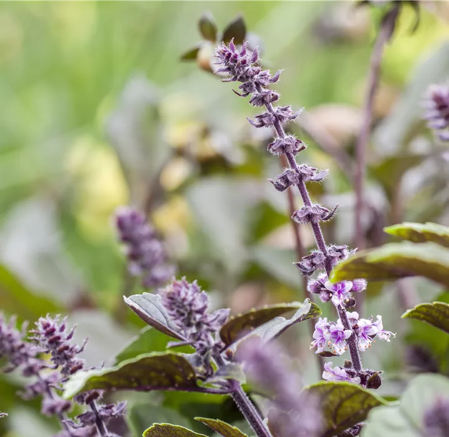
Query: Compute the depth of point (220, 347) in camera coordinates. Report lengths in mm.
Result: 307 mm.
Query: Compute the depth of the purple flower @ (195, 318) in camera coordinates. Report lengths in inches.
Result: 11.5 in.
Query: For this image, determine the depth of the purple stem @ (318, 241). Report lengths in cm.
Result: 32.3 cm.
